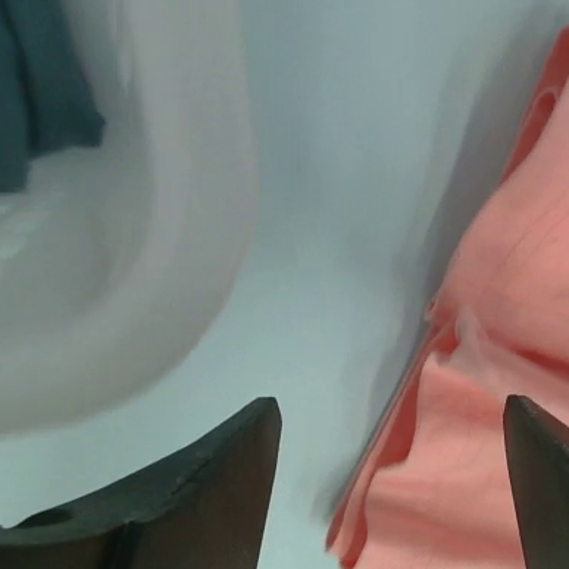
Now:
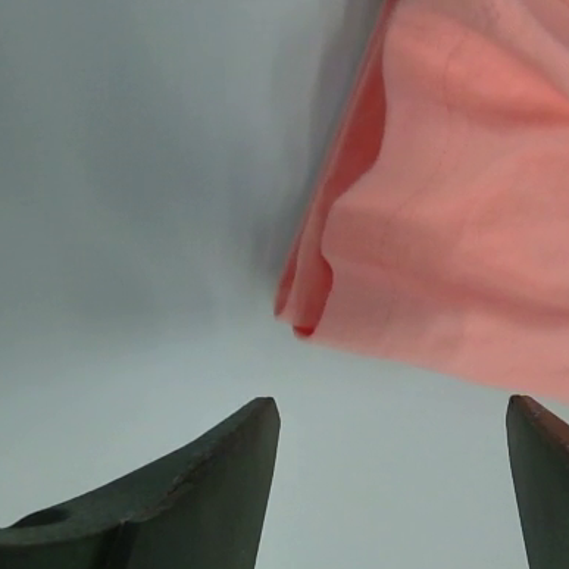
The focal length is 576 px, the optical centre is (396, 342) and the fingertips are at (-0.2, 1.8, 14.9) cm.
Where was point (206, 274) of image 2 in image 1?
[277, 516]
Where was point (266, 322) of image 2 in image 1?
[318, 556]
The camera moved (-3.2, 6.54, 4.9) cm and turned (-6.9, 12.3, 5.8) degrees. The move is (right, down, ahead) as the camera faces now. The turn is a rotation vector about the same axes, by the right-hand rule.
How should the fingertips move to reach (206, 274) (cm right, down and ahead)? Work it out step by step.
In image 1: (277, 516)
Lens distortion: small
With the camera's turn undone = (277, 516) rotated by (6.9, -12.3, -5.8) degrees = (162, 469)
Disparity in y = 469 - 274 = 195 px
Pixels from centre = 469 - 342 = 127 px
Depth = (focal length * move down - pixels from centre * move ahead) / disparity = (576 * 6.54 - 127 * 4.9) / 195 = (3767.04 - 622.3) / 195 = 3144.74 / 195 = 16.1 cm
Right of the camera = (x - centre x) * depth / focal length = (206 - 396) * 16.1 / 576 = -5.3 cm
Down from the camera = (y - centre y) * depth / focal length = (274 - 342) * 16.1 / 576 = -1.9 cm
Offset = (right, down, depth) - fingertips = (-5.3, -1.9, 16.1) - (-0.2, 1.8, 14.9) = (-5.1, -3.7, 1.2) cm
If I closed now, would that point be between the fingertips? no
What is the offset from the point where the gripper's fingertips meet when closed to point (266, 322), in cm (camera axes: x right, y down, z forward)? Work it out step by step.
In image 1: (318, 556)
Lens distortion: small
With the camera's turn undone = (318, 556) rotated by (6.9, -12.3, -5.8) degrees = (211, 501)
Disparity in y = 501 - 322 = 179 px
Pixels from centre = 501 - 342 = 159 px
Depth = (focal length * move down - pixels from centre * move ahead) / disparity = (576 * 6.54 - 159 * 4.9) / 179 = (3767.04 - 779.1) / 179 = 2987.94 / 179 = 16.7 cm
Right of the camera = (x - centre x) * depth / focal length = (266 - 396) * 16.7 / 576 = -3.8 cm
Down from the camera = (y - centre y) * depth / focal length = (322 - 342) * 16.7 / 576 = -0.6 cm
Offset = (right, down, depth) - fingertips = (-3.8, -0.6, 16.7) - (-0.2, 1.8, 14.9) = (-3.6, -2.4, 1.8) cm
If I closed now, would that point be between the fingertips? no
